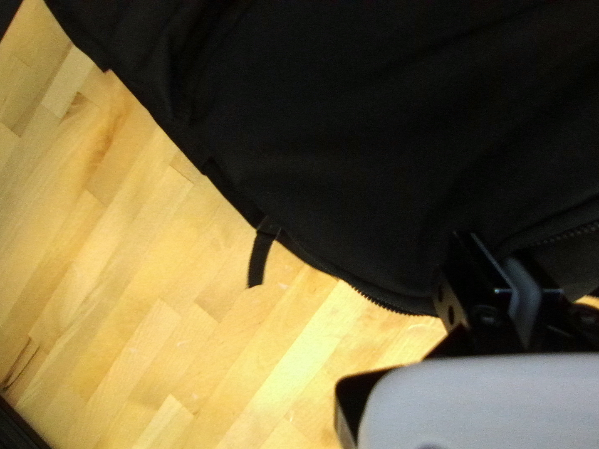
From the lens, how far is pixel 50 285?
0.397 m

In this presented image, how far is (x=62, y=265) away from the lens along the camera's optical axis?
394mm

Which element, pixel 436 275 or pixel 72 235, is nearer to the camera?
pixel 436 275

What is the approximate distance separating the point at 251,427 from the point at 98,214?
222mm

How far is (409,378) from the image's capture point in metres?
0.078

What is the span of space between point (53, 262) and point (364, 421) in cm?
39.7

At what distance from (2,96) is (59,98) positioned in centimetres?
6.4

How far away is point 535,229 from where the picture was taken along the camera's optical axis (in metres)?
0.138

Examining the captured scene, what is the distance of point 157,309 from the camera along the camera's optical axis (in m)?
0.368

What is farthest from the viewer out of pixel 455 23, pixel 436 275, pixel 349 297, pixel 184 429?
pixel 184 429

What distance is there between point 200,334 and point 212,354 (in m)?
0.019

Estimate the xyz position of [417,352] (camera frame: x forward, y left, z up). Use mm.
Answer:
(311, -85, -92)

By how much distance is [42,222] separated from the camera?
15.76 inches

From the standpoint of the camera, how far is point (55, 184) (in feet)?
1.303

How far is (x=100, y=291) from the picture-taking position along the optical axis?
15.07 inches

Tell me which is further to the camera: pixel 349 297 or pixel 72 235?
pixel 72 235

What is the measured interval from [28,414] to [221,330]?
0.212 meters

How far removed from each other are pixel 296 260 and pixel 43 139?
26.0 cm

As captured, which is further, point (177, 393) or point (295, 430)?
point (177, 393)

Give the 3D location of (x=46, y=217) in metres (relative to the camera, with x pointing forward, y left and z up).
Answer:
(0.399, 0.229, 0.006)

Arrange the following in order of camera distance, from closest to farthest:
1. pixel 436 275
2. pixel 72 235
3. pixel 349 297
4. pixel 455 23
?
pixel 436 275 < pixel 455 23 < pixel 349 297 < pixel 72 235

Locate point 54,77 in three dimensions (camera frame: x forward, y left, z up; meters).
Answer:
(0.399, 0.220, 0.132)

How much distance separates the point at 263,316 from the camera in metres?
0.343
